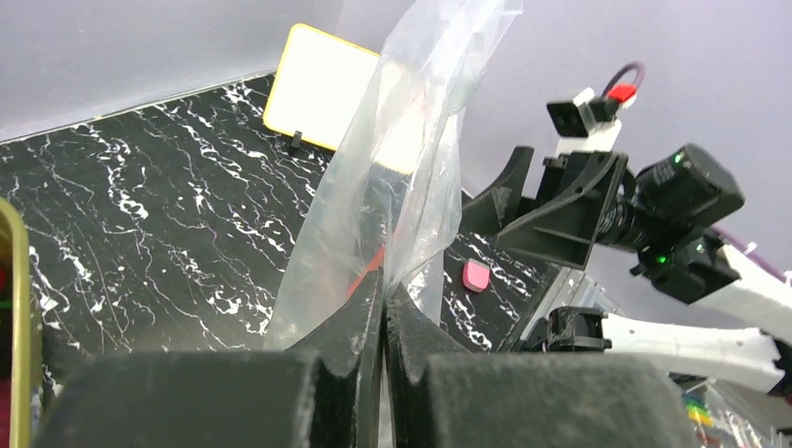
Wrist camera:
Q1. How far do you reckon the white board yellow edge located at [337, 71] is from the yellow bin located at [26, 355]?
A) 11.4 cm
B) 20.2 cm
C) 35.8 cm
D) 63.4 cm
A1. D

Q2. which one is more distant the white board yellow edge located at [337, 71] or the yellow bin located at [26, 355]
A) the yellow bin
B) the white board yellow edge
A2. B

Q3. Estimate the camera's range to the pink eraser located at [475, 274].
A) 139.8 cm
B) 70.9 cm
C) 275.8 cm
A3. B

